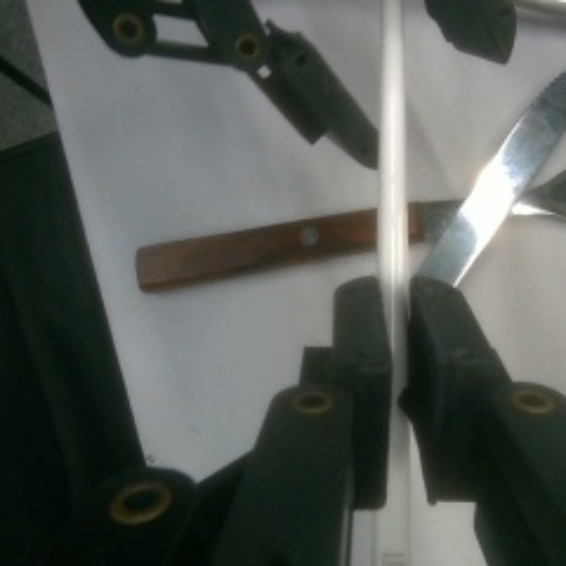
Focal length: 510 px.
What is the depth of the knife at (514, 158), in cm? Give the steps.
Actual size ≈ 1.4 cm
Opposite edges: (500, 148), (534, 173)
Size in the image = √((534 - 500)² + (173 - 148)²) = 42 px
Depth = focal length × actual size / size in the image = 510 × 1.4 / 42 = 17.0 cm
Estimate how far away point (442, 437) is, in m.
0.072
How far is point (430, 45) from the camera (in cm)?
18.8
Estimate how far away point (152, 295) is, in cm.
18.1
